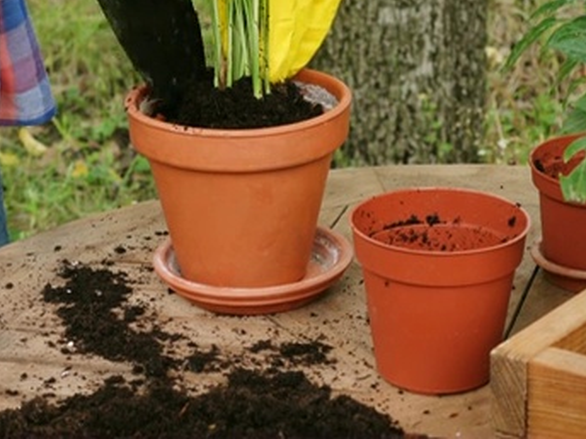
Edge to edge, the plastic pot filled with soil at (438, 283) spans 0.1 metres.
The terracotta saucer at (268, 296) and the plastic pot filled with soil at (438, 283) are 0.2 metres apart.
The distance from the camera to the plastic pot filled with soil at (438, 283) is 1.4 metres.
